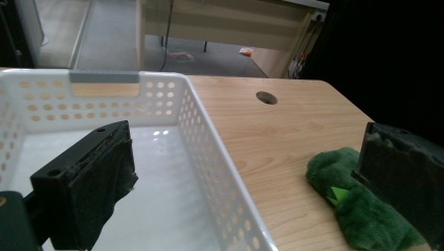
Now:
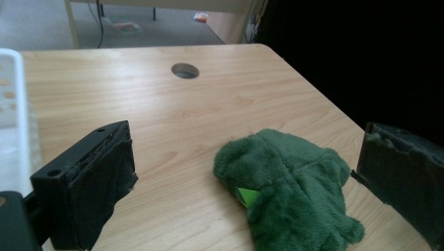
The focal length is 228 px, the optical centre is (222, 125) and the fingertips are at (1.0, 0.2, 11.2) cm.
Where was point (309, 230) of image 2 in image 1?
[394, 221]
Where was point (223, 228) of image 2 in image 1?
[316, 217]
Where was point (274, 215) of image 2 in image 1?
[364, 209]
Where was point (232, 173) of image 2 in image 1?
[325, 175]
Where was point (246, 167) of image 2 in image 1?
[337, 172]
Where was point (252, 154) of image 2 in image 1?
[341, 163]
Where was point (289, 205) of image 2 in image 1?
[376, 202]
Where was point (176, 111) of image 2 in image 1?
[266, 128]
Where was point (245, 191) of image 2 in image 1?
[337, 190]
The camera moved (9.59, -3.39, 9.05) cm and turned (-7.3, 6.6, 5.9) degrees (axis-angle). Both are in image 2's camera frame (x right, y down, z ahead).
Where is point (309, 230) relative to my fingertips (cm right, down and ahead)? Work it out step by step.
Match in image 1: (394, 221)
Lens distortion: small
With the camera's turn undone = (394, 221) rotated by (7.3, -6.6, -5.9) degrees = (357, 168)
Shift in y = 168 - 230 = -62 px
Pixels from centre = 168 - 125 = 43 px
Depth = (focal length * move down - pixels from centre * move ahead) / shift = (228 * (-3.39) - 43 * 9.05) / (-62) = (-772.92 - 389.15) / (-62) = -1162.07 / (-62) = 18.7 cm
Right of the camera = (x - centre x) * depth / focal length = (309 - 222) * 18.7 / 228 = 7.1 cm
Down from the camera = (y - centre y) * depth / focal length = (230 - 125) * 18.7 / 228 = 8.6 cm
From the fingertips = (right, down, depth) - fingertips = (7.1, 8.6, 18.7) - (1.0, 0.2, 11.2) = (6.1, 8.4, 7.5) cm
Between the fingers? no
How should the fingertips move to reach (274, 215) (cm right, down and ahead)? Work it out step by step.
Match in image 1: (364, 209)
Lens distortion: small
With the camera's turn undone = (364, 209) rotated by (7.3, -6.6, -5.9) degrees = (332, 161)
Shift in x = 332 - 274 = 58 px
Pixels from centre = 332 - 222 = 110 px
Depth = (focal length * move right - pixels from centre * move ahead) / shift = (228 * 9.59 - 110 * 9.05) / 58 = (2186.52 - 995.5) / 58 = 1191.02 / 58 = 20.5 cm
Right of the camera ≈ 4.8 cm
Down from the camera ≈ 8.2 cm
From the fingertips = (right, down, depth) - fingertips = (4.8, 8.2, 20.5) - (1.0, 0.2, 11.2) = (3.8, 8.0, 9.3) cm
Between the fingers? no
